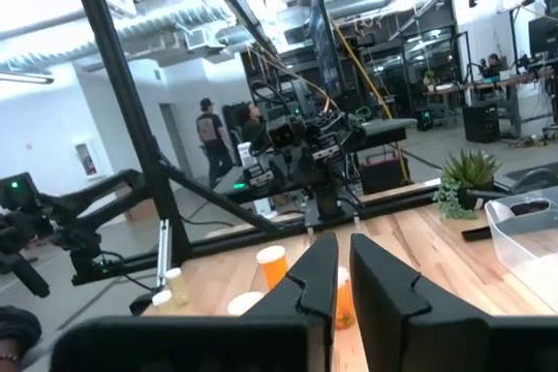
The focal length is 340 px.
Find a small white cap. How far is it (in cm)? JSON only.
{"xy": [272, 253], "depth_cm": 53.5}
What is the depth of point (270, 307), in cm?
6.0
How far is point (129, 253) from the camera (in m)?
0.851
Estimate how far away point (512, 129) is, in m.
4.495
